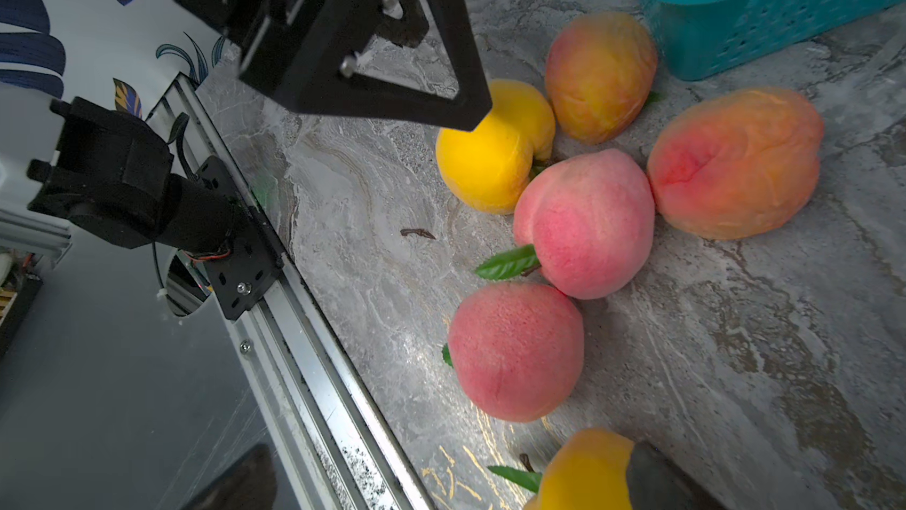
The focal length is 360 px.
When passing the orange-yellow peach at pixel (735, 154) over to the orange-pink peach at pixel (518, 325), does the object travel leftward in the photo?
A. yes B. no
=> A
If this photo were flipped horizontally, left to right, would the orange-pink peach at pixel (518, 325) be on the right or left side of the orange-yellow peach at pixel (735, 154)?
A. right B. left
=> A
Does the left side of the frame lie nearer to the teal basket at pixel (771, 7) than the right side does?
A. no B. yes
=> A
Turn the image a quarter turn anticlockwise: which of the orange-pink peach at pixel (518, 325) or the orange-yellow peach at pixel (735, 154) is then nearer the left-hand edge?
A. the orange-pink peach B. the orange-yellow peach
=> B
